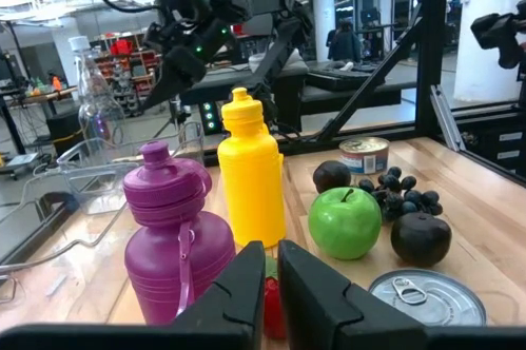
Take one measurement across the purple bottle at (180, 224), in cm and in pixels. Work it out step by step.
True size ~ 5.6 cm
Opposite edges: (127, 244), (211, 213)
Apparent size = sqrt((211 - 127)**2 + (244 - 213)**2) = 90 px
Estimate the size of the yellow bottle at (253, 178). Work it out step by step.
True size ~ 19.4 cm
Opposite edges: (237, 89), (266, 245)
Apparent size = sqrt((266 - 237)**2 + (245 - 89)**2) = 159 px
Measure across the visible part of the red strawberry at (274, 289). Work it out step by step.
True size ~ 6.8 cm
Opposite edges: (274, 259), (274, 338)
Apparent size = 338 - 259 = 79 px
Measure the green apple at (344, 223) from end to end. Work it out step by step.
True size ~ 7.6 cm
Opposite edges: (309, 223), (381, 223)
Apparent size = 381 - 309 = 72 px
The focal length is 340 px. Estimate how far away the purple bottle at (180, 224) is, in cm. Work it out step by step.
Depth = focal length * true size / apparent size = 340 * 5.6 / 90 = 21.2 cm
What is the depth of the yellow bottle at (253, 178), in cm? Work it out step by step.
Depth = focal length * true size / apparent size = 340 * 19.4 / 159 = 41.5 cm
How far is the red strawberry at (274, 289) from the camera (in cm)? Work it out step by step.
Depth = focal length * true size / apparent size = 340 * 6.8 / 79 = 29.3 cm
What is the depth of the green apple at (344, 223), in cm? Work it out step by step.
Depth = focal length * true size / apparent size = 340 * 7.6 / 72 = 35.9 cm
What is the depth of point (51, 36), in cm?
467.4
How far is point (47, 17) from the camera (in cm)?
452.1
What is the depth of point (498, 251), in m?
0.363
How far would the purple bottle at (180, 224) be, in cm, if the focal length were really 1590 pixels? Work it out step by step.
Depth = focal length * true size / apparent size = 1590 * 5.6 / 90 = 98.9 cm
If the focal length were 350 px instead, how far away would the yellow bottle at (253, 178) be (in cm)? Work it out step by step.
Depth = focal length * true size / apparent size = 350 * 19.4 / 159 = 42.7 cm
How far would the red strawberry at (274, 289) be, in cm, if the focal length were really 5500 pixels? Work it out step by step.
Depth = focal length * true size / apparent size = 5500 * 6.8 / 79 = 473.4 cm
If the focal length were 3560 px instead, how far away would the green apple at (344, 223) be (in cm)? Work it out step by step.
Depth = focal length * true size / apparent size = 3560 * 7.6 / 72 = 375.8 cm
